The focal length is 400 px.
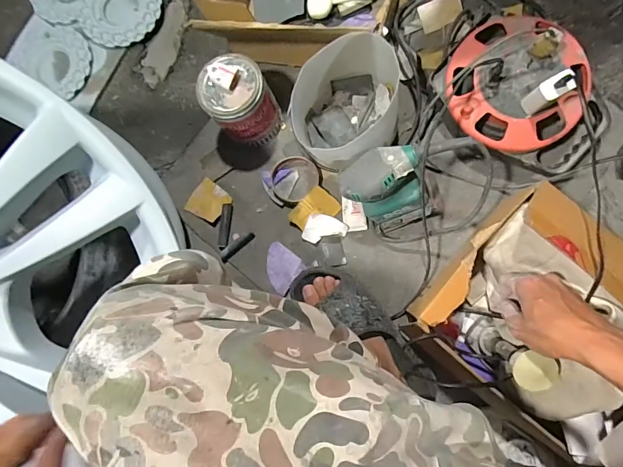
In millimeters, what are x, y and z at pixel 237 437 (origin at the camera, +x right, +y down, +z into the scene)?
(-43, 120, 231)

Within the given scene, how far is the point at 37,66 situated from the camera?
78.7 centimetres

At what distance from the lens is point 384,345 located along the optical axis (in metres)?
0.601

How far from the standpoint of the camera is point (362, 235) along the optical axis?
2.199ft

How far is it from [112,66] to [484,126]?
706 millimetres

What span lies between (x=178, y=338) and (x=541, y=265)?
0.426 m

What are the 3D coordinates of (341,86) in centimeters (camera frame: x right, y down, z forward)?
(5.1, -24.7, 66.5)

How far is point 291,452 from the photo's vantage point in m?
0.241

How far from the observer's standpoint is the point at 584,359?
1.137 feet

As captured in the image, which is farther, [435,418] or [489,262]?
[489,262]

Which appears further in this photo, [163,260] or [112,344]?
[163,260]

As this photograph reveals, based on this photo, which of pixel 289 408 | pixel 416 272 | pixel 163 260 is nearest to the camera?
pixel 289 408

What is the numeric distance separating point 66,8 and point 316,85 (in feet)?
1.901

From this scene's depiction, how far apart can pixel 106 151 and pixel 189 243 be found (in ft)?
1.212

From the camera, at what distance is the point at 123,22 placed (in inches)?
30.54

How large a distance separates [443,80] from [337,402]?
529mm

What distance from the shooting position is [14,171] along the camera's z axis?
34.0cm

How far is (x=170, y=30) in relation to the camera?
786mm

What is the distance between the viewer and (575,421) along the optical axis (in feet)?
1.524

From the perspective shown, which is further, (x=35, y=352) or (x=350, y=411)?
(x=35, y=352)

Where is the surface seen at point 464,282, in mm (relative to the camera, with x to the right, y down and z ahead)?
(189, 61, 488)

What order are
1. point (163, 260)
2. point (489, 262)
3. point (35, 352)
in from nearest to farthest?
point (163, 260)
point (35, 352)
point (489, 262)

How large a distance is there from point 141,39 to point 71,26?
15.1 cm
